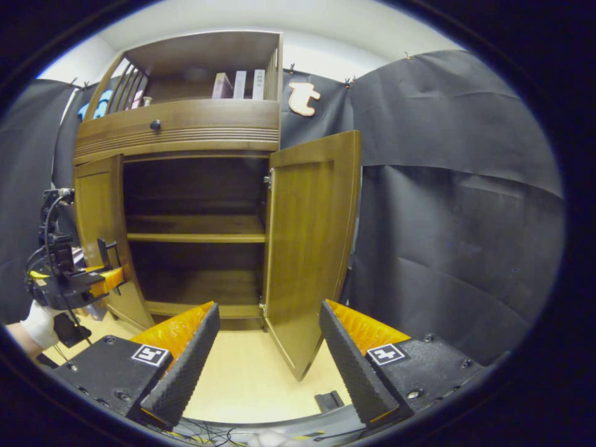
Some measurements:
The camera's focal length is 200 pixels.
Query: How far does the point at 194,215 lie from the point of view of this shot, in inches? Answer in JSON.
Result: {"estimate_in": 25.6}
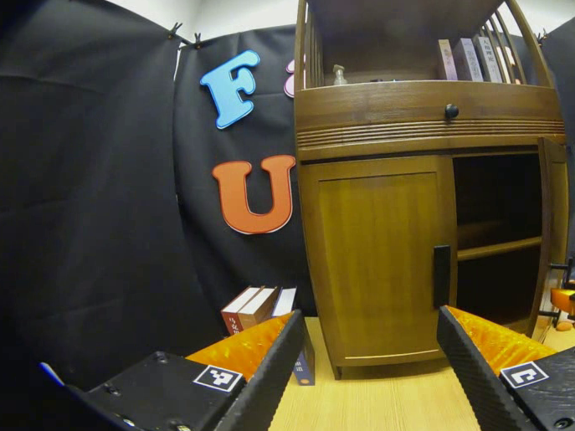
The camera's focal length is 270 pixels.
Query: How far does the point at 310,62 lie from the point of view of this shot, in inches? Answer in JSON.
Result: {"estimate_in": 21.1}
